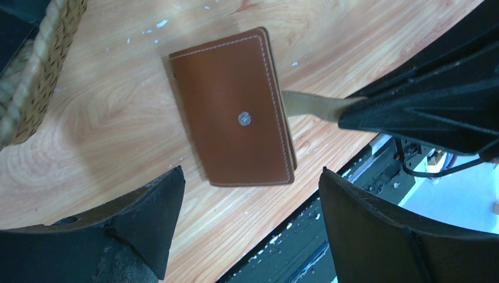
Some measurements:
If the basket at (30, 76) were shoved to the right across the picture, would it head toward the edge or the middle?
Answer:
The middle
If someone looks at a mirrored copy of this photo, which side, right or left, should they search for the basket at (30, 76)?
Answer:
Right
